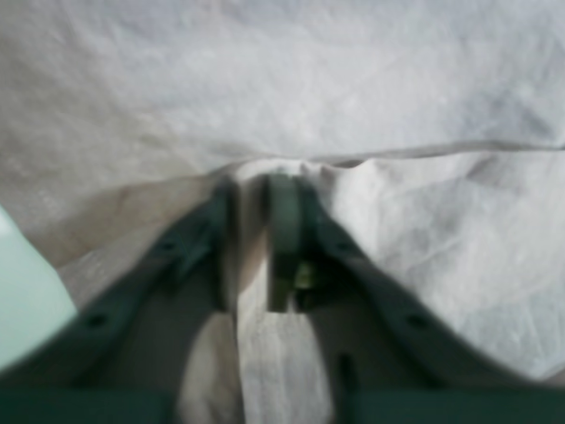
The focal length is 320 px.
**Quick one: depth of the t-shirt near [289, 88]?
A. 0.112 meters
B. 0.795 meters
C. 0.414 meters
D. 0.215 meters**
A

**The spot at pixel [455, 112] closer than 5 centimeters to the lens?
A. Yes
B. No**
B

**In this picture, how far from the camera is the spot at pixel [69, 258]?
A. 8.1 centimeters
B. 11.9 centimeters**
B

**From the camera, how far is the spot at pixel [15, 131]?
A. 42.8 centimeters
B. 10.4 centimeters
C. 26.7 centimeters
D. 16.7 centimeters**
B

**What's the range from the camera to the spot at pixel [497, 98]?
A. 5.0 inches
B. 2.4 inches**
A

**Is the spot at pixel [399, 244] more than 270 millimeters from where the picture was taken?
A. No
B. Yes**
A

